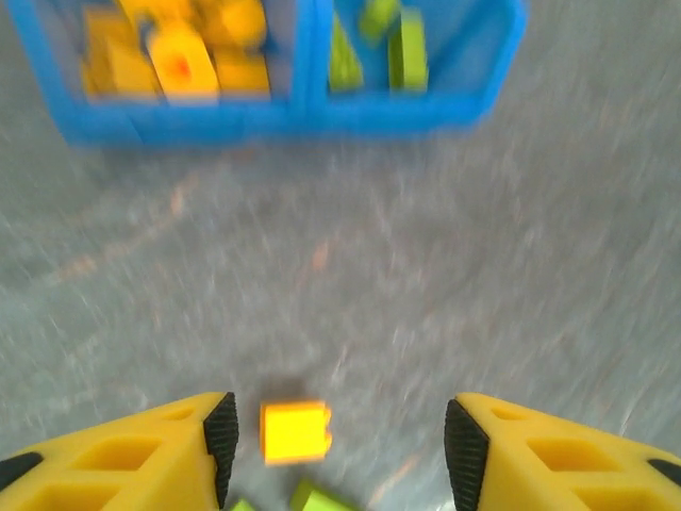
Give your best guess for how wide the smaller yellow-orange brick seen at 294,435 is. Give it in centimeters. Just the number.
4.2

The smaller yellow-orange brick seen at 294,435 — depth, in centimeters? Just the number.
26.2

Quick check: how far is the bin seen at 474,36 from the smaller yellow-orange brick seen at 294,435, in centimeters? Just the number.
31.8

